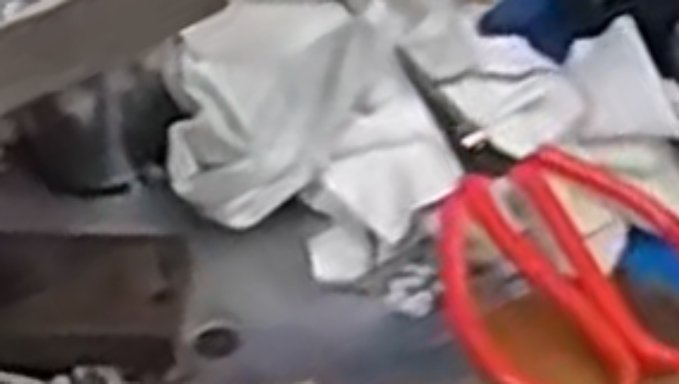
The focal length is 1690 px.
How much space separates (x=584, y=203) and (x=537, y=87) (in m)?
0.039

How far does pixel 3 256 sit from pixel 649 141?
0.677 feet

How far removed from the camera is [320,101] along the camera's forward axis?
51.1 centimetres

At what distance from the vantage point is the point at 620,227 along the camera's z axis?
52.5 cm

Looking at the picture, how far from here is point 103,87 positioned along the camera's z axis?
0.542m

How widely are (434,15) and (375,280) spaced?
8.5cm

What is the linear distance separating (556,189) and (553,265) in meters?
0.026

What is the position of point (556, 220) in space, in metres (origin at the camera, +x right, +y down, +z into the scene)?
(0.064, 0.008, 0.511)

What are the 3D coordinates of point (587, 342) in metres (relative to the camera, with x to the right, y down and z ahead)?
(0.071, 0.043, 0.494)

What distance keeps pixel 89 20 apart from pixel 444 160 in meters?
0.186

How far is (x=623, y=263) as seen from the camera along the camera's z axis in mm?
528

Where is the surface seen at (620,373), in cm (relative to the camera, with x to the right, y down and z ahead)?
(7.9, 5.1, 48.8)

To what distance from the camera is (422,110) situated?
52.3 cm

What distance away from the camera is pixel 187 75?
1.763ft

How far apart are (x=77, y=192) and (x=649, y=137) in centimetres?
18.6

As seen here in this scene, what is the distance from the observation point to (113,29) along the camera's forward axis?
36.0cm

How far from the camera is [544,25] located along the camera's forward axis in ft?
1.870

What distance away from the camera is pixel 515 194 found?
1.691ft
